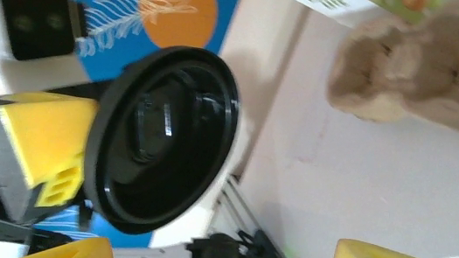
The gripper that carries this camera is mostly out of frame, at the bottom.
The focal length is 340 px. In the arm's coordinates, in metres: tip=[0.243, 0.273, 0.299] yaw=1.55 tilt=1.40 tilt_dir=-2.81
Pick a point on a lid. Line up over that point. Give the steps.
Lid: at (163, 137)
Where the gripper would land: right of the image
Offset right in the image: about -0.048 m
Offset up in the image: about 0.074 m
Image right, in the arm's axes = (cos(yaw), sin(yaw)) = (cos(1.55), sin(1.55)) = (0.021, 1.000)
Image up, in the arm's axes = (-sin(yaw), cos(yaw)) = (-1.000, 0.021)
Move = offset right * image right + offset up * image up = -0.048 * (0.021, 1.000) + 0.074 * (-1.000, 0.021) = (-0.075, -0.046) m
Target = tip + move = (0.243, 0.273) + (-0.075, -0.046) = (0.168, 0.227) m
Length of the move = sqrt((-0.075)^2 + (-0.046)^2) = 0.088 m
Already lined up (within 0.02 m)? 0.088 >= 0.02, so no
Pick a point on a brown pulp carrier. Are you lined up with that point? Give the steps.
Brown pulp carrier: at (413, 72)
Where the gripper would land: right of the image
Offset right in the image: about -0.018 m
Offset up in the image: about 0.212 m
Image right, in the arm's axes = (cos(yaw), sin(yaw)) = (cos(1.55), sin(1.55)) = (0.021, 1.000)
Image up, in the arm's axes = (-sin(yaw), cos(yaw)) = (-1.000, 0.021)
Move = offset right * image right + offset up * image up = -0.018 * (0.021, 1.000) + 0.212 * (-1.000, 0.021) = (-0.212, -0.014) m
Target = tip + move = (0.243, 0.273) + (-0.212, -0.014) = (0.031, 0.259) m
Length of the move = sqrt((-0.212)^2 + (-0.014)^2) = 0.212 m
Lined up (within 0.02 m)? 0.212 >= 0.02, so no
